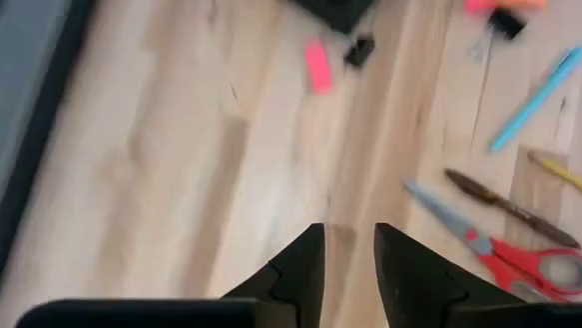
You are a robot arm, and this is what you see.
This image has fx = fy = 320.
[request] Say whether the arm needs to shift left or right to align with the yellow pencil.
[reply] right
[request] How far is it from the fingertips to the dark pen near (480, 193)? Roughly is fine. Say it as you would aloud.
[reply] twenty-four centimetres
[request] The scissors: left or right of the hand?
[reply] right
[request] How far should I advance the hand so its fingertips are level with the scissors? Roughly is fine. Say it as you would aloud.
[reply] fifteen centimetres
